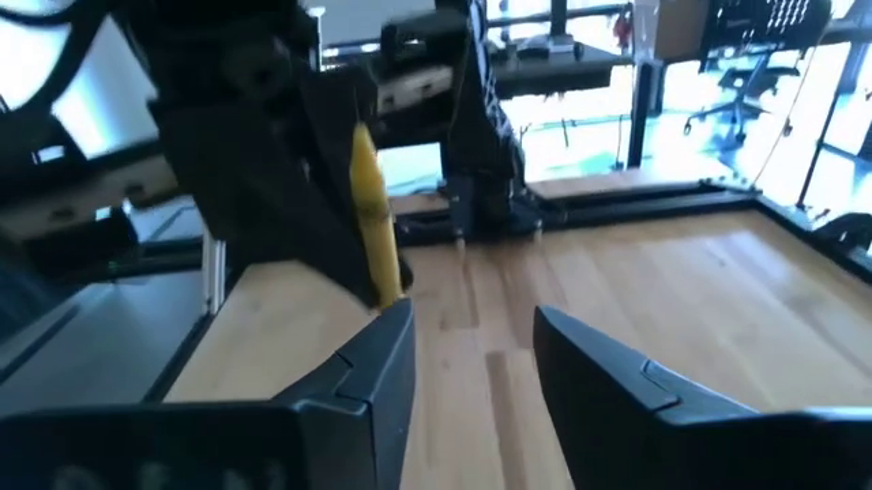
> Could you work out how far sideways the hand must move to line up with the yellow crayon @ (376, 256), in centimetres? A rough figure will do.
Looks like 3 centimetres to the left.
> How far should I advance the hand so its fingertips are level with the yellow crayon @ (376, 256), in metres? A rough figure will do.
Around 0.02 metres to go.
